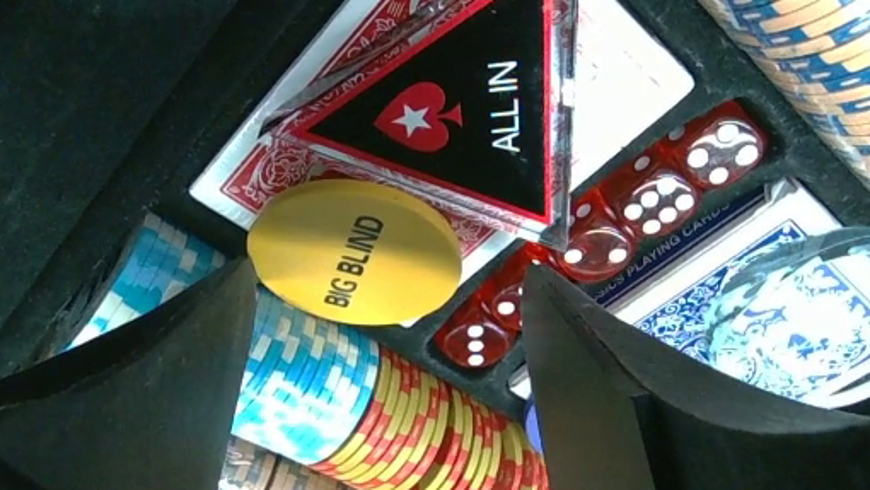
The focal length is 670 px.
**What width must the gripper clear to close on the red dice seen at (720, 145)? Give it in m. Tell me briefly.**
0.018 m, roughly.

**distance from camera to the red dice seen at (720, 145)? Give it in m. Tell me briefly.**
Depth: 0.143 m.

